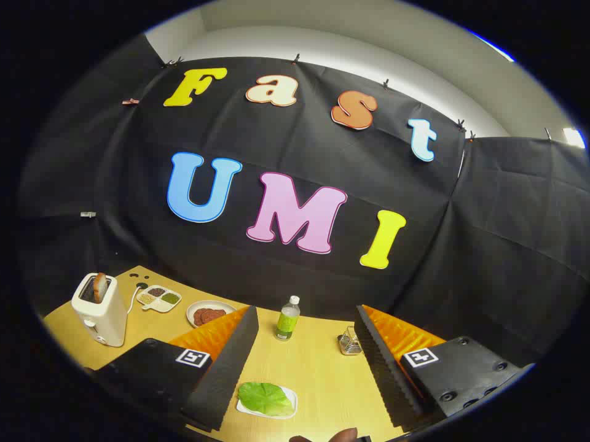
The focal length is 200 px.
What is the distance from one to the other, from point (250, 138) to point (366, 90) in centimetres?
62.8

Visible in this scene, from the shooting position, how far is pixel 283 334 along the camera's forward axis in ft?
1.909

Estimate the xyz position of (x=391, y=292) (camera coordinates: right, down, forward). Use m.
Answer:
(0.473, 0.404, 0.854)

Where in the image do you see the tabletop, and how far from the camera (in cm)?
(311, 361), 50.1 cm

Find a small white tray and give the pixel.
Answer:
(292, 400)

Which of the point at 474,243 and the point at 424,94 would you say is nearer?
the point at 474,243

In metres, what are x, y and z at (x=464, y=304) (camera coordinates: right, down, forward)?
(0.685, 0.385, 0.529)

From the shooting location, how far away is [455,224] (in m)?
0.699

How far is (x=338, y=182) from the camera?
797 mm

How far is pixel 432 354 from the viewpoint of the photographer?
2.04 inches

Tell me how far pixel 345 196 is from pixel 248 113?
59.8cm

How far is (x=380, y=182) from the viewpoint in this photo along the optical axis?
0.793 m

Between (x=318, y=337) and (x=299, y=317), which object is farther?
(x=299, y=317)

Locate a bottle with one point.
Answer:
(287, 318)

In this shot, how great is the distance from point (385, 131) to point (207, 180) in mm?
812

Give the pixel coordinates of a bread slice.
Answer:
(101, 286)

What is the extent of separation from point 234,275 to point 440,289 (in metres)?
0.929

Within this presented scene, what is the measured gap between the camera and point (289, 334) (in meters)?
0.587

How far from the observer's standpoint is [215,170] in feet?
2.547

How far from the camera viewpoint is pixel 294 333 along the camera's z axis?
25.83 inches

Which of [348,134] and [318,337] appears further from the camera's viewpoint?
[348,134]
